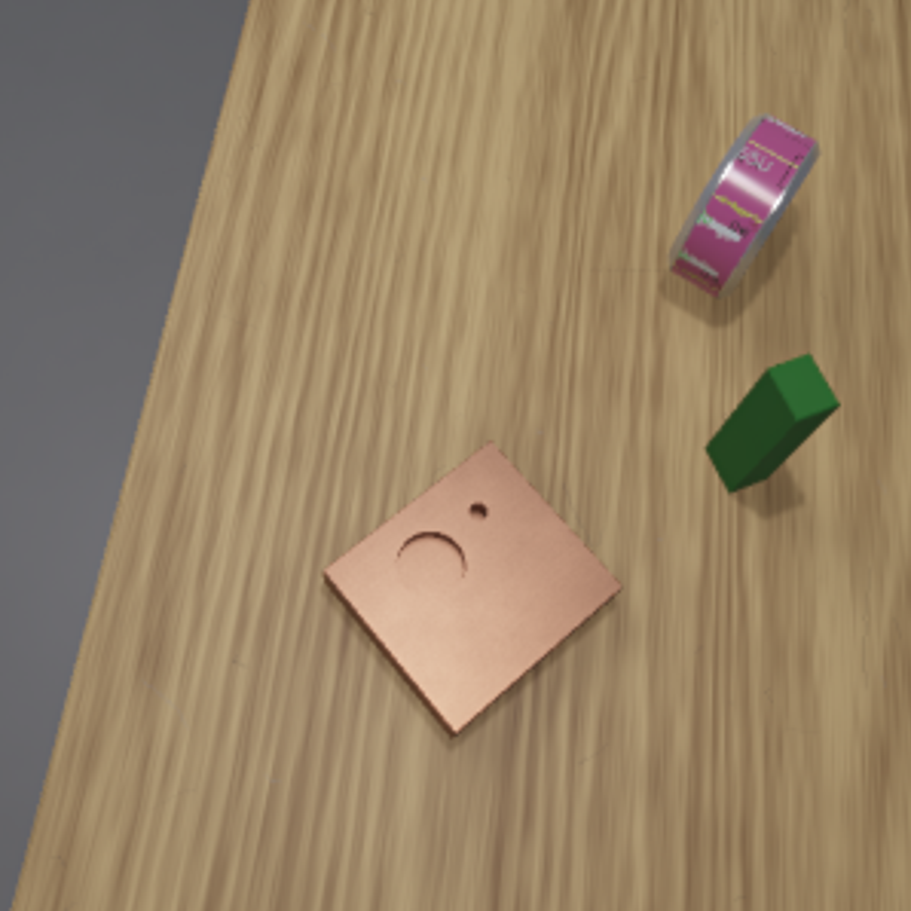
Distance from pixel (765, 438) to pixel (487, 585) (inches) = 5.2
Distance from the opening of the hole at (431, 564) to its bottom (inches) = 0.3
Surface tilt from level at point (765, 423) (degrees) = 90
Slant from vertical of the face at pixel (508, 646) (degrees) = 90
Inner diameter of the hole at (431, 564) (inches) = 1.2
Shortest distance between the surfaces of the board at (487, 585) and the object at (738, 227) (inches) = 4.8
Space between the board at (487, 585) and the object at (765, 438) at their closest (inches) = 3.0
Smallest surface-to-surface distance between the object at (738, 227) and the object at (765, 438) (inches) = 2.3
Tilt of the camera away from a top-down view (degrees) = 22
